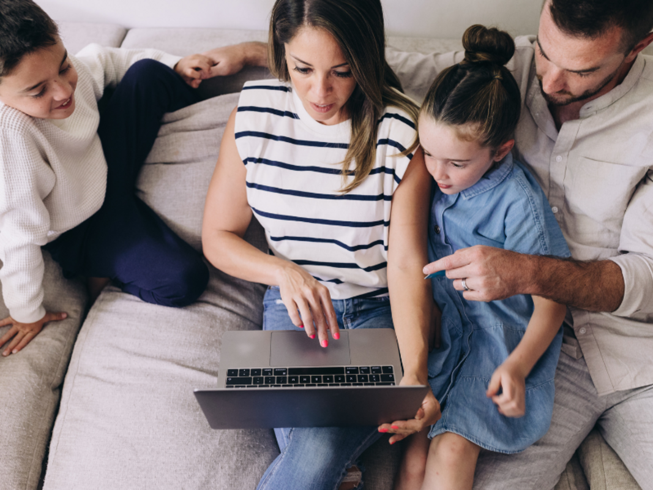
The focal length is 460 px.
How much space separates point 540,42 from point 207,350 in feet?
3.91

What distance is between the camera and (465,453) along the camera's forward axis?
1.10 metres

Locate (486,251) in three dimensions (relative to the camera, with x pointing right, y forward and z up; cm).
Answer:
(36, 105, -1)

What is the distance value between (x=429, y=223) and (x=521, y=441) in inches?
24.0

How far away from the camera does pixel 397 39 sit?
1691mm

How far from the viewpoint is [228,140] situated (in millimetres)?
1265

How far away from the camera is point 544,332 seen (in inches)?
44.9

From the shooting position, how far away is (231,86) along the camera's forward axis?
1.61 m

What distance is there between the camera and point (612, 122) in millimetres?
1197

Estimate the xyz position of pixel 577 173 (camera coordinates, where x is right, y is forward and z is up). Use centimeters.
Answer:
(68, 126, 20)

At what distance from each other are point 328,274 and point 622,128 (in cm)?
86

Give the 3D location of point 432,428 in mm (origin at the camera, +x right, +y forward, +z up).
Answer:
(266, 1165, -460)

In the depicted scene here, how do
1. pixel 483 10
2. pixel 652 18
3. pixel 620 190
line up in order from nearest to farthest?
pixel 652 18 < pixel 620 190 < pixel 483 10

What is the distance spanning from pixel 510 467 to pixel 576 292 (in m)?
0.46

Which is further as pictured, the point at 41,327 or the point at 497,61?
the point at 41,327

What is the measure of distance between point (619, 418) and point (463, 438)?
0.47 metres

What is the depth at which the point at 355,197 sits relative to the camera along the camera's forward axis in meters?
1.22

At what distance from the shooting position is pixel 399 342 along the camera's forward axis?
3.86ft

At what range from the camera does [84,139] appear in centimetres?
134

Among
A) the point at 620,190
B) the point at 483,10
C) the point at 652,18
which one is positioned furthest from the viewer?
the point at 483,10

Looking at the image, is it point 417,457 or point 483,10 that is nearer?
point 417,457

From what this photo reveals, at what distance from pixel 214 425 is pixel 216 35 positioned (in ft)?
4.43

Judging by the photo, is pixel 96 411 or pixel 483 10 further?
pixel 483 10
